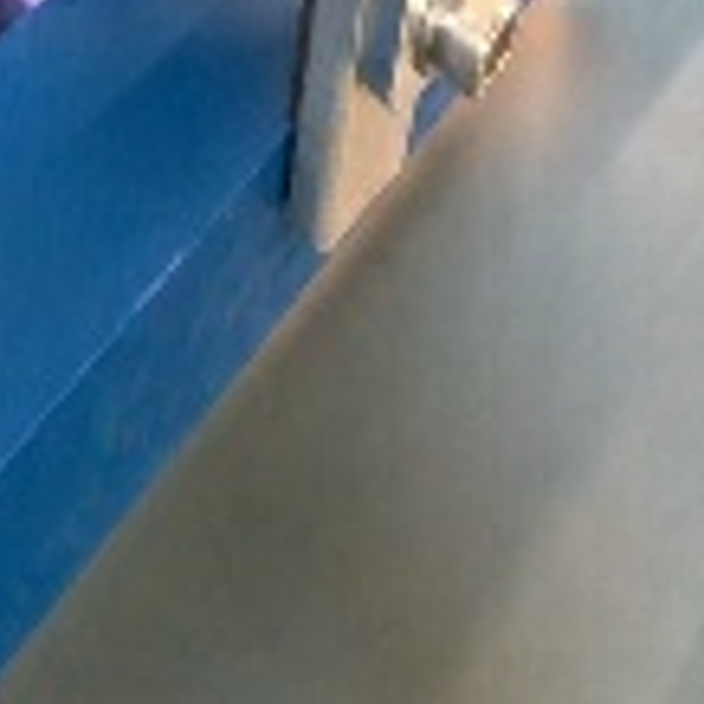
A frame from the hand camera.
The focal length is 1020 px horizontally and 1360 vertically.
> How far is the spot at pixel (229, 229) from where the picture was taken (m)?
0.147 m
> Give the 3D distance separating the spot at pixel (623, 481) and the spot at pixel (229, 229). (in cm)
9.5 cm
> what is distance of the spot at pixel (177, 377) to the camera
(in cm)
15.4 cm
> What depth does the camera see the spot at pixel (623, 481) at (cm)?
20.5 cm
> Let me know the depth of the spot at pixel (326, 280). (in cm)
21.4 cm
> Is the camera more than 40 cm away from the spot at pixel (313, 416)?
no
